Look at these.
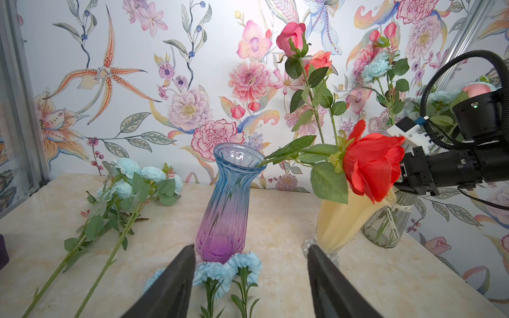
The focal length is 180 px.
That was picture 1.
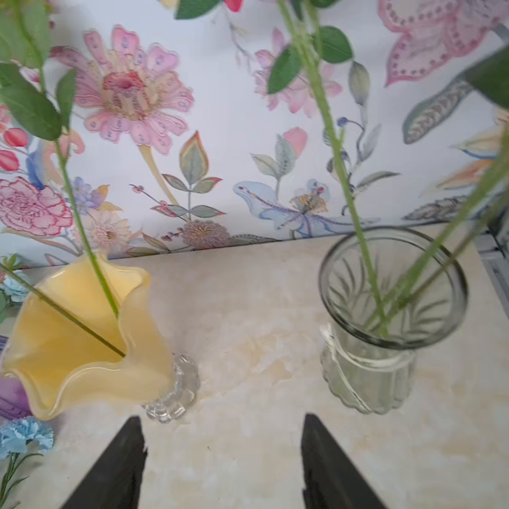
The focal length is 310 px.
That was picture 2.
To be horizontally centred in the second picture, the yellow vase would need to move right.
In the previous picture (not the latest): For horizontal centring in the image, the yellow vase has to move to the left.
